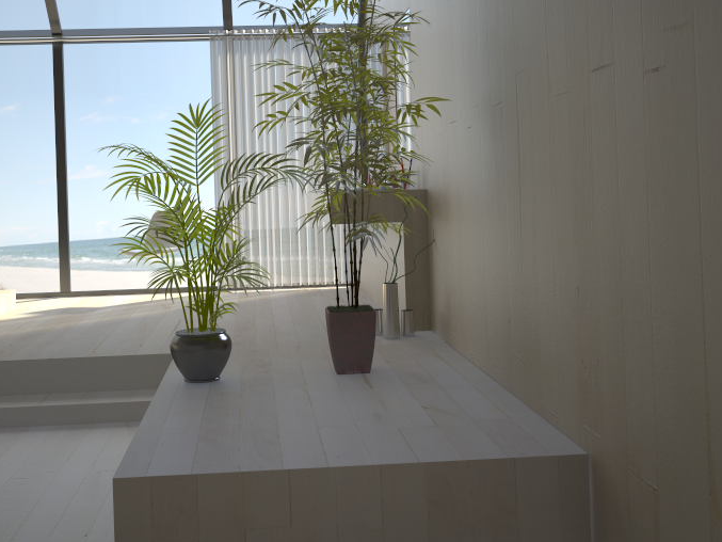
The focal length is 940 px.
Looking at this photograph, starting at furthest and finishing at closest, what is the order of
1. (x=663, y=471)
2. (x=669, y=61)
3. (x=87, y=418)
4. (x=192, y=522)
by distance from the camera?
1. (x=87, y=418)
2. (x=192, y=522)
3. (x=663, y=471)
4. (x=669, y=61)

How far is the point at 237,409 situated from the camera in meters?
3.46

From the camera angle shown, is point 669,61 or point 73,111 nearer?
point 669,61

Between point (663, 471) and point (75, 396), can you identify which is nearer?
point (663, 471)

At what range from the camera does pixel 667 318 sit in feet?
7.29

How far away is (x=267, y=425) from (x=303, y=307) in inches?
127

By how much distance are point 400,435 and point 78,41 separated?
549 centimetres

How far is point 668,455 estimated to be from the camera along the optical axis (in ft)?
7.43

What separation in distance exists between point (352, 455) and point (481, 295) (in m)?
1.37

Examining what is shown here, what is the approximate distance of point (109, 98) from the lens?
17287mm

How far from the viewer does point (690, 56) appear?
2.01 m

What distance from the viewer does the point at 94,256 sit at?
17.4 meters

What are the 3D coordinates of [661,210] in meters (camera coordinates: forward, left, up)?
(2.21, -0.69, 0.14)

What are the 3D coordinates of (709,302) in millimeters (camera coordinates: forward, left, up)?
(2010, -724, -63)

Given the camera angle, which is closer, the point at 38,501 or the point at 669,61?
the point at 669,61

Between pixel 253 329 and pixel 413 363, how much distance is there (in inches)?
57.9

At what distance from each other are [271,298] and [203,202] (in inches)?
434

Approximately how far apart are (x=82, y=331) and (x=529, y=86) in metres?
3.40

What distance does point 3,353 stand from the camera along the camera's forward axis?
4.83 metres

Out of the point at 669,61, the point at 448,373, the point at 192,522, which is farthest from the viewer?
the point at 448,373

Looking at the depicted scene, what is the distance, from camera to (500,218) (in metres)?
3.64

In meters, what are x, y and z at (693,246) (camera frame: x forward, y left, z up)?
(2.06, -0.71, 0.05)

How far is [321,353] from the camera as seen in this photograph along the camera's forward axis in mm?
4584
